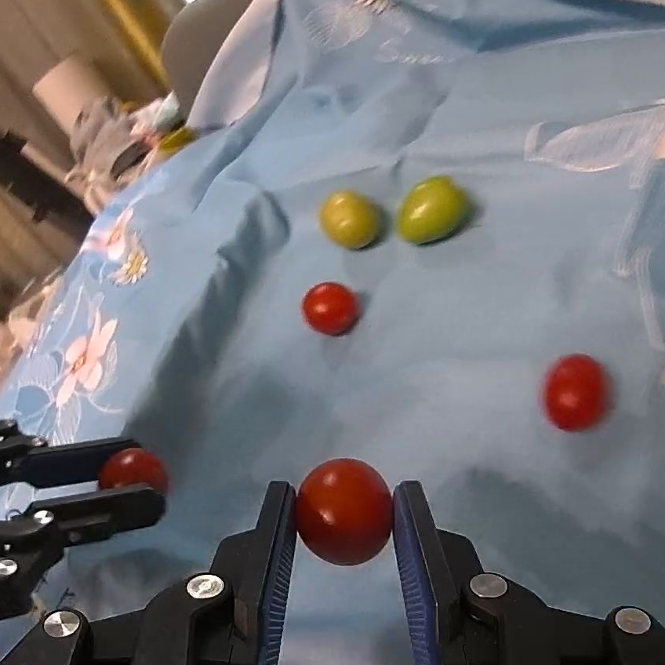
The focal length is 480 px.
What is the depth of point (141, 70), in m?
1.045
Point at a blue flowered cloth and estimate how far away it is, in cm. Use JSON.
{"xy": [641, 157], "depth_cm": 21.0}
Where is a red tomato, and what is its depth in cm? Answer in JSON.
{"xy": [344, 517], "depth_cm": 11.3}
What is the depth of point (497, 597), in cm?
7.4
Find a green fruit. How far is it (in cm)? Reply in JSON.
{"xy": [435, 209], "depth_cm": 25.3}
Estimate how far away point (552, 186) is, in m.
0.243
